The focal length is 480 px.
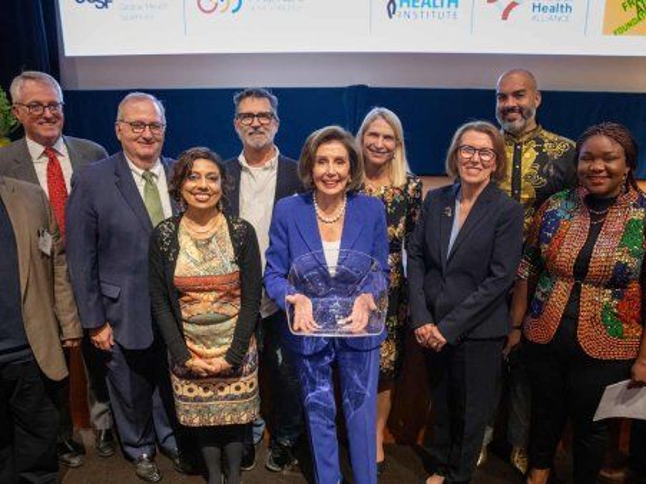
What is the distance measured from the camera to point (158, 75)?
16.8ft

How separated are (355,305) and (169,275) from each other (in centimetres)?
68

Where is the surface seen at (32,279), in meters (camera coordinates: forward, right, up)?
(1.81, -1.08, -0.14)

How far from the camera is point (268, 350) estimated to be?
218 cm

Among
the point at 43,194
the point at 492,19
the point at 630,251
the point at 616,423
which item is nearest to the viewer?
the point at 630,251

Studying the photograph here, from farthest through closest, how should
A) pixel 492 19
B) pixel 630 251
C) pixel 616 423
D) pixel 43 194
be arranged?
pixel 492 19
pixel 616 423
pixel 43 194
pixel 630 251

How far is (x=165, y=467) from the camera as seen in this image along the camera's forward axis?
7.38 ft

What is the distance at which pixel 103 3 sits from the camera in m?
4.43

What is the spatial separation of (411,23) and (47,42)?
3608 mm

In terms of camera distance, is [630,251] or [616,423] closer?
[630,251]

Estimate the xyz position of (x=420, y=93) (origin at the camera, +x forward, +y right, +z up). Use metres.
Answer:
(5.04, 1.04, 1.58)

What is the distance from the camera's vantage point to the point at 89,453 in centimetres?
236

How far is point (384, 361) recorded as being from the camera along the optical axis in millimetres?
2045

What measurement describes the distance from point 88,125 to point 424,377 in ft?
15.0

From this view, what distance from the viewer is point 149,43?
4.54 metres

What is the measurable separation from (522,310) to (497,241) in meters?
0.37

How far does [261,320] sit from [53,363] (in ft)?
2.67

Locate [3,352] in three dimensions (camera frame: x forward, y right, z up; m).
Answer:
(1.81, -1.19, -0.41)

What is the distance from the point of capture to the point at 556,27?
4415 mm

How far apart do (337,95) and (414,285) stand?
3.60 meters

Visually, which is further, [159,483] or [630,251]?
[159,483]

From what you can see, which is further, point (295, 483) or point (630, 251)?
point (295, 483)

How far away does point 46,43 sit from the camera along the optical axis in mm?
4818
